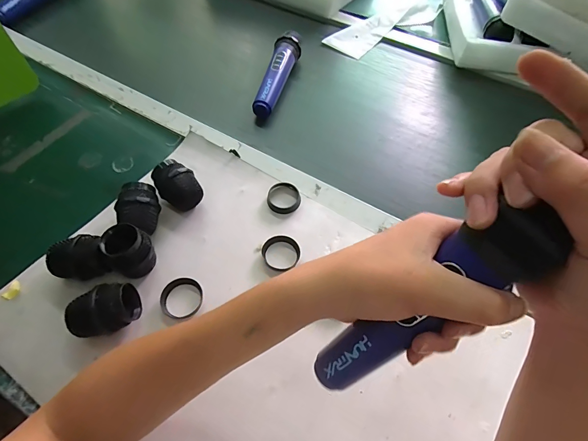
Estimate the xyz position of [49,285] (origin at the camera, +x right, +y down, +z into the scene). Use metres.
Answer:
(-0.265, 0.070, 0.368)

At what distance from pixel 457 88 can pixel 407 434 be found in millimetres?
547

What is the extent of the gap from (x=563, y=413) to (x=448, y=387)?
0.503 feet

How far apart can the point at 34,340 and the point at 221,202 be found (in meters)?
0.241

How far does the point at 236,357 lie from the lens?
23.4 cm

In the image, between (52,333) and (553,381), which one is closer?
(553,381)

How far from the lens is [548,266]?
17.0 centimetres

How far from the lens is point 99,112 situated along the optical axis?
53.2 cm

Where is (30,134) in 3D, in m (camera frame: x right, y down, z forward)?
(-0.395, -0.128, 0.509)

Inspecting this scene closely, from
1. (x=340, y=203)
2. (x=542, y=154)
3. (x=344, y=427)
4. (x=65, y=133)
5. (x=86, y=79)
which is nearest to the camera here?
(x=542, y=154)

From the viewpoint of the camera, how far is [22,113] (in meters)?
0.546

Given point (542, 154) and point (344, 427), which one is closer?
point (542, 154)

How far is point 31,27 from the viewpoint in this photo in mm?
704

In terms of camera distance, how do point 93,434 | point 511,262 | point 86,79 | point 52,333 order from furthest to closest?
point 86,79 > point 52,333 > point 93,434 > point 511,262

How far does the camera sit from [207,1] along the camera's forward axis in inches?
34.38

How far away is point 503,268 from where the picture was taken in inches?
7.06

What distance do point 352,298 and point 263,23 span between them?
3.029 ft

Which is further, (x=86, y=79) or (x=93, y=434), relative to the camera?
(x=86, y=79)

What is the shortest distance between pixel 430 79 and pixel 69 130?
615mm

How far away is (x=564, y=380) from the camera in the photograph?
186mm

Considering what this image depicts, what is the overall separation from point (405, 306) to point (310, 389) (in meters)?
0.182

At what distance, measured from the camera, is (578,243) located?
0.153m

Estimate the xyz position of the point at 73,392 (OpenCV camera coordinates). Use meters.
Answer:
(-0.160, 0.125, 0.247)
